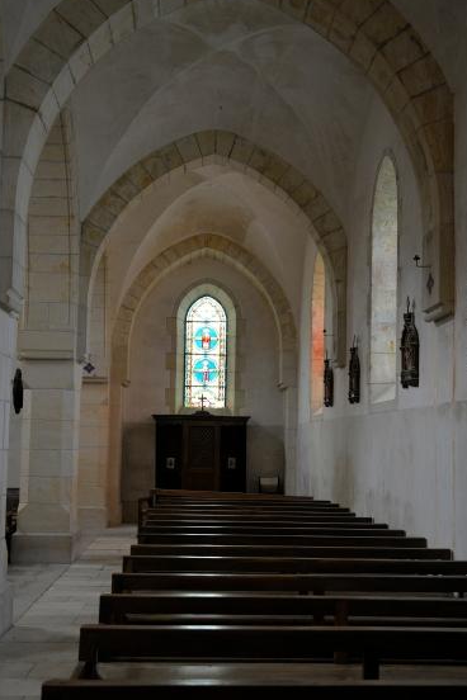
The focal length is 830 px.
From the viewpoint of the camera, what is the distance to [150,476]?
1863cm

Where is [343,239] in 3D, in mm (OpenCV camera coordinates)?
(1600, -1617, 12121)

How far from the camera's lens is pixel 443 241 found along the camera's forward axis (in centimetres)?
703

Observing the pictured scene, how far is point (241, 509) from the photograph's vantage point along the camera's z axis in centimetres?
930

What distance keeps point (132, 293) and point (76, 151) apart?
7670 millimetres

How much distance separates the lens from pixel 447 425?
692cm

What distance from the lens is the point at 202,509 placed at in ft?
30.7

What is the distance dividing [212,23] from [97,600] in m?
6.63

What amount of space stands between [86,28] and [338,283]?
6.00m

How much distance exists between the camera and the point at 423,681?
2191 millimetres

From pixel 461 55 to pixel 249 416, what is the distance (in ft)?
41.5

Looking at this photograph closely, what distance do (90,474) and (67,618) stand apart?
27.4ft

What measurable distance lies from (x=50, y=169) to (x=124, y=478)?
32.1 feet

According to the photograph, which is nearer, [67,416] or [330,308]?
[67,416]

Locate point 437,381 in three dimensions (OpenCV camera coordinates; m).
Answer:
(1.80, 0.27, 7.30)

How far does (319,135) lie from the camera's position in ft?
37.5

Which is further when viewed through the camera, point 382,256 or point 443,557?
point 382,256

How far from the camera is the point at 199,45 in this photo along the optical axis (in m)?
10.2

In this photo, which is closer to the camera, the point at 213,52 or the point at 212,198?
the point at 213,52

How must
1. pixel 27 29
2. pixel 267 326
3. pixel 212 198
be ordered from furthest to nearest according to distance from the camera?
1. pixel 267 326
2. pixel 212 198
3. pixel 27 29

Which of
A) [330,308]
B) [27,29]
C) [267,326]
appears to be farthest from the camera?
[267,326]

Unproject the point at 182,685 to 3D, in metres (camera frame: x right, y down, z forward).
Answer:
(-0.13, 0.87, 2.13)

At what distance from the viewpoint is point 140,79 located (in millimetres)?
10419
